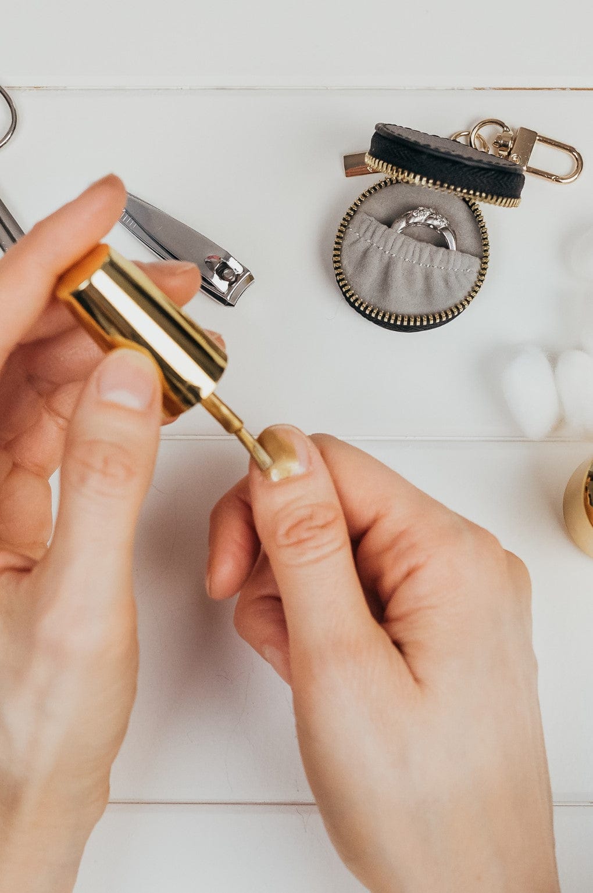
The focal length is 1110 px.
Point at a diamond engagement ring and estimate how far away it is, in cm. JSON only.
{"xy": [429, 222], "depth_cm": 34.9}
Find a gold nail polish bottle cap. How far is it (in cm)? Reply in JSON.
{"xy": [143, 325], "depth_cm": 26.2}
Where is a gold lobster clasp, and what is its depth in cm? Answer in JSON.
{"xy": [525, 148], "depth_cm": 35.6}
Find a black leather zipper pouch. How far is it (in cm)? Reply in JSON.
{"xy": [421, 228], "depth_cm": 35.0}
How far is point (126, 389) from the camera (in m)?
0.259
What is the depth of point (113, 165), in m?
0.362
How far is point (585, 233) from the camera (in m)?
0.355
